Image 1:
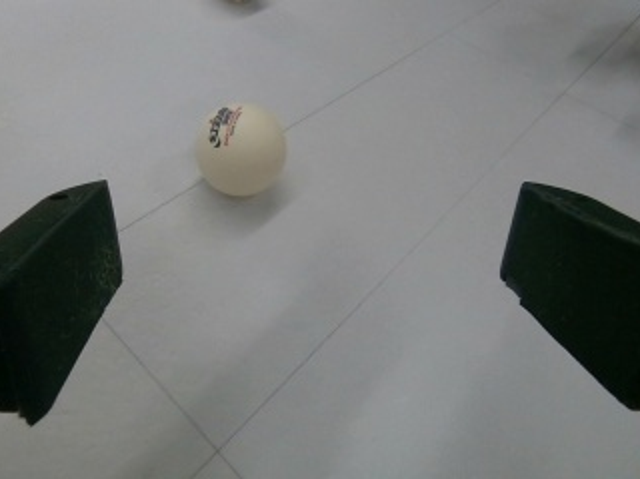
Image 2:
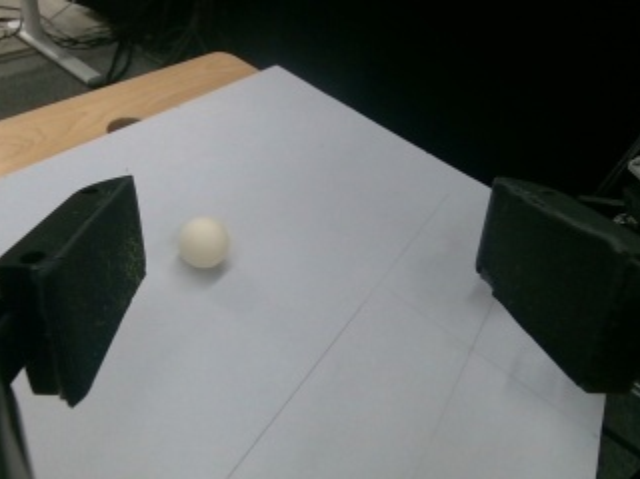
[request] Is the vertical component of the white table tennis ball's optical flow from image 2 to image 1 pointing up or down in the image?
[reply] Up
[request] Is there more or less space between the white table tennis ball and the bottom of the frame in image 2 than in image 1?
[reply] Less
